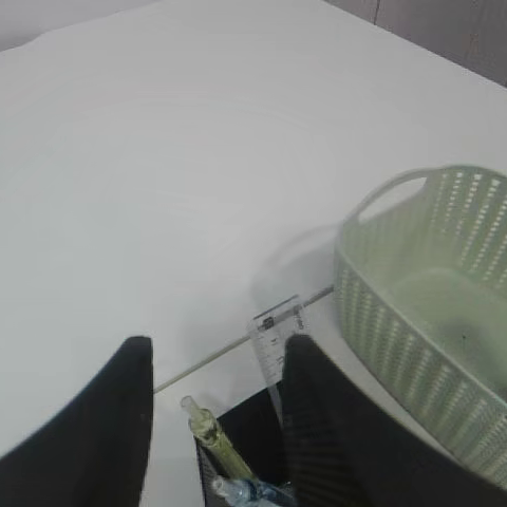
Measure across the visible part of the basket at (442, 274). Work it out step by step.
Physical size ≈ 18.8 cm
Edge pixels: (440, 169), (440, 444)
Size in the image = 444 - 169 = 275 px
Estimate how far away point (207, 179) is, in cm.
52.3
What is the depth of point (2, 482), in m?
0.066
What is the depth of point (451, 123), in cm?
58.1
